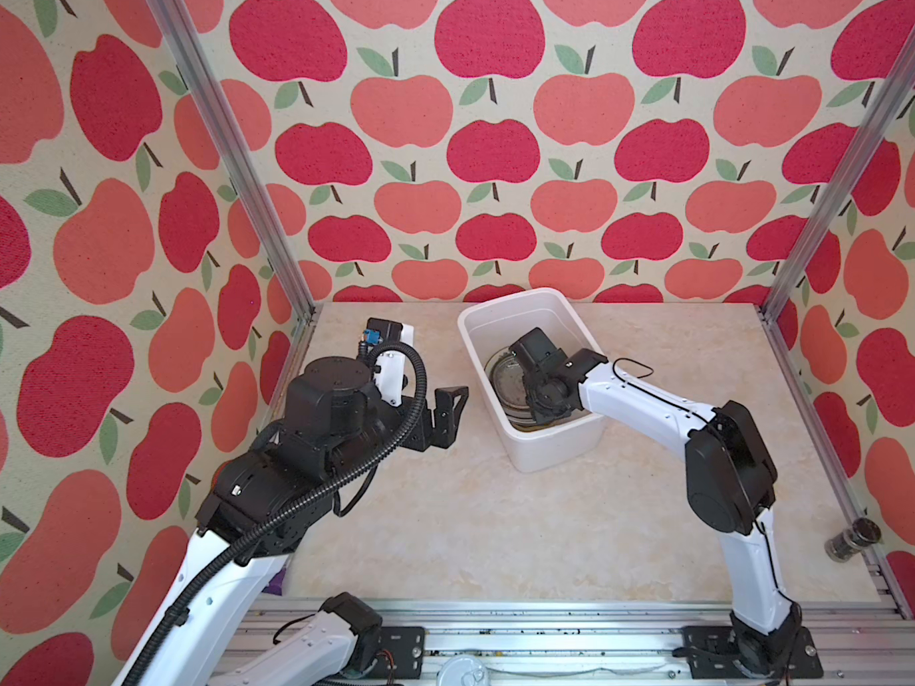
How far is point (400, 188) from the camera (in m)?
1.023
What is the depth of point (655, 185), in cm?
103.5
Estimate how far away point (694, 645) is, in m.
0.757
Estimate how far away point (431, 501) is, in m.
0.920
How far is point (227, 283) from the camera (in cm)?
94.1
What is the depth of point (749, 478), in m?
0.559
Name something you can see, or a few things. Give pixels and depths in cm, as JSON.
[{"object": "white round cap", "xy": [463, 681], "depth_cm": 68.2}, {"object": "aluminium front rail", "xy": [598, 663], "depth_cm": 75.1}, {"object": "small metal cylinder", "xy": [842, 546], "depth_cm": 82.7}]
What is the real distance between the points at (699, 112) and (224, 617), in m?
1.029
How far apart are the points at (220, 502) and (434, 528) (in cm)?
53.5
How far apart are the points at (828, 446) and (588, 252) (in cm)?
67.1
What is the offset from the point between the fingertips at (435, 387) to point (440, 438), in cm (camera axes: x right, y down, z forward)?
1.8, 5.3, -8.2
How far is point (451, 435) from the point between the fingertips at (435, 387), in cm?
10.3
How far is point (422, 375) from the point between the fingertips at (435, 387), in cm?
19.7
